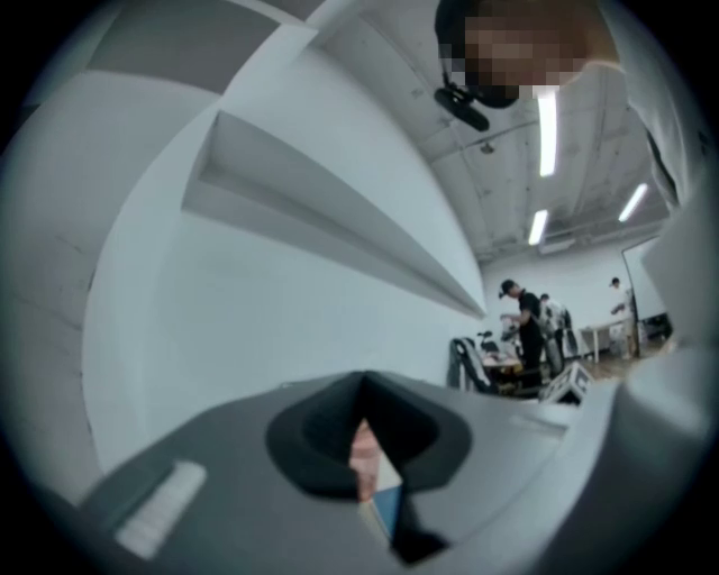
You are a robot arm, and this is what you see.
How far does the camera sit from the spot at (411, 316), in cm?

85.1 cm

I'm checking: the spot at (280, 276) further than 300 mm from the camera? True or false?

true

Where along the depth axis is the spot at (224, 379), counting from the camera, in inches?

10.0 in

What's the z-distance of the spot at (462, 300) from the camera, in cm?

184.7 cm

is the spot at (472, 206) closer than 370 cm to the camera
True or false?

true

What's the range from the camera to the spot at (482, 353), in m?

1.780 m

